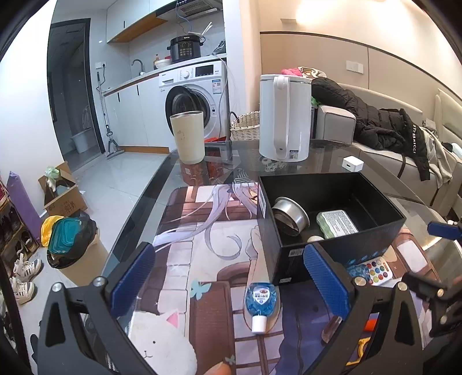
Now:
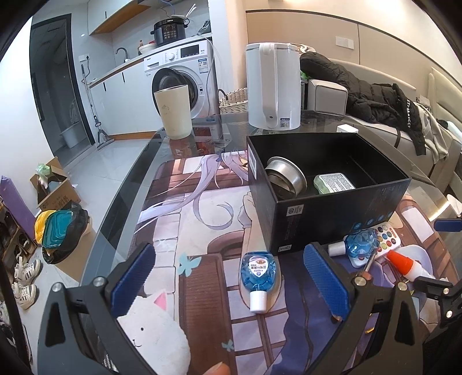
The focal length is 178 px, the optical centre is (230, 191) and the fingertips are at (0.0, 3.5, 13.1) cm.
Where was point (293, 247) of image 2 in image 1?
[293, 279]
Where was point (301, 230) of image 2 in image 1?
[301, 267]
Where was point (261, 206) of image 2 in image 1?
[266, 241]
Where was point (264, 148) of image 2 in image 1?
[273, 188]
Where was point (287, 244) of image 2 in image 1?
[287, 277]
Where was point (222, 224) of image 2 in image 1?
[231, 254]
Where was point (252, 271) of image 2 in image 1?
[256, 299]
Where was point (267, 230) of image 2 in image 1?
[271, 265]
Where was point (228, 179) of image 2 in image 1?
[238, 212]
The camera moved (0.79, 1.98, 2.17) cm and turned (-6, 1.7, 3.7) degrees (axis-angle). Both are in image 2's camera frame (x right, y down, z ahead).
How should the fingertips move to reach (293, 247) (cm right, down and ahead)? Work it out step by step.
Match in image 1: (293, 279)
Lens distortion: too large to triangulate
Depth: about 15.2 cm
Right of the camera: about 5.9 cm
Down from the camera: about 5.2 cm
Offset = (right, down, depth) - fingertips = (5.9, 5.2, 15.2) - (0.0, 3.5, 13.1) = (5.9, 1.7, 2.1) cm
If I closed now, would that point be between the fingertips? no
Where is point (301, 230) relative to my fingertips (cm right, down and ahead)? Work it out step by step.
Match in image 1: (301, 267)
Lens distortion: too large to triangulate
Depth: about 13.6 cm
Right of the camera: about 5.9 cm
Down from the camera: about 3.2 cm
Offset = (right, down, depth) - fingertips = (5.9, 3.2, 13.6) - (0.0, 3.5, 13.1) = (5.9, -0.3, 0.5) cm
If I closed now, would that point be between the fingertips? no
